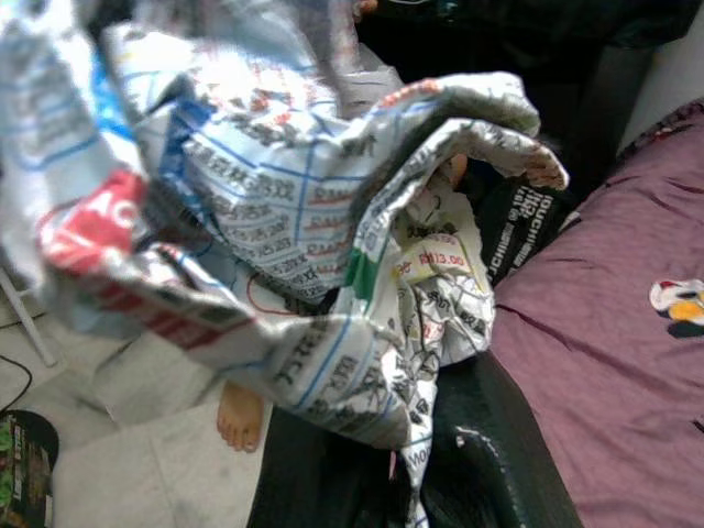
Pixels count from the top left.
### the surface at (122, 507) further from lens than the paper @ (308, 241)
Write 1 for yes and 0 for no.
1

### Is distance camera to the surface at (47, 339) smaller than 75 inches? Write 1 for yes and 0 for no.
1

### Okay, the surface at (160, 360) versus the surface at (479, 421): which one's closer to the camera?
The surface at (479, 421) is nearer the lens.

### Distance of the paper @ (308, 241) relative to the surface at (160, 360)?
Straight line: 44.2 inches.

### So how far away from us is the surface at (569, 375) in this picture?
19.2 inches.

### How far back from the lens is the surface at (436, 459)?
Its depth is about 2.4 inches.

